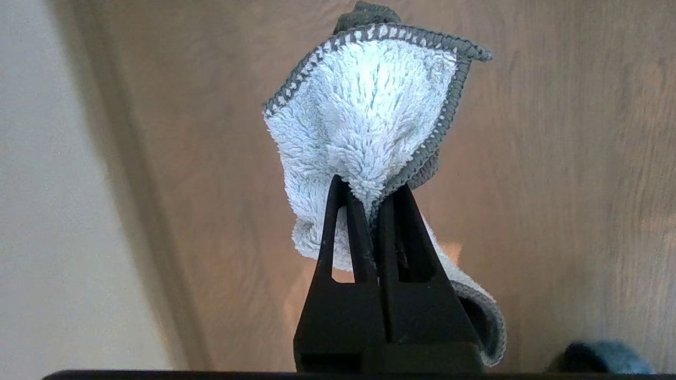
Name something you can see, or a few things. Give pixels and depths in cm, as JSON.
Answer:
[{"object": "floor", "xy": [554, 185], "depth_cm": 48.0}, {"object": "cloth", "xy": [369, 106], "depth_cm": 9.5}]

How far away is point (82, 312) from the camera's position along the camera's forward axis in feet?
1.117

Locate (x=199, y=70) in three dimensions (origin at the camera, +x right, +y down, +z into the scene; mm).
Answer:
(-174, -157, 429)

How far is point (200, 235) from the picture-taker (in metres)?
0.493

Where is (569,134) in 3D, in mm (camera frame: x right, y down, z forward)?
(310, -82, 459)

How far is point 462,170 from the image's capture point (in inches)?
18.67

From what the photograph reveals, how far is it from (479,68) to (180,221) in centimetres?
45.1

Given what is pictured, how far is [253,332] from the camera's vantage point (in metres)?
0.543

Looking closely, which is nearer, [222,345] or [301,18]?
[301,18]

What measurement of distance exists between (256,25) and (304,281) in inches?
14.06

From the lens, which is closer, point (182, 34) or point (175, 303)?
point (182, 34)

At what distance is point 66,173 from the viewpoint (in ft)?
1.125

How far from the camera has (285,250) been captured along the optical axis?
0.506 metres

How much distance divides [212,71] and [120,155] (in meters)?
0.151

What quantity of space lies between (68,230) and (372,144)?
1.217 ft

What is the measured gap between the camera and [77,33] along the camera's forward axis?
0.378 metres

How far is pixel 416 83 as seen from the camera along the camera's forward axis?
9.8cm
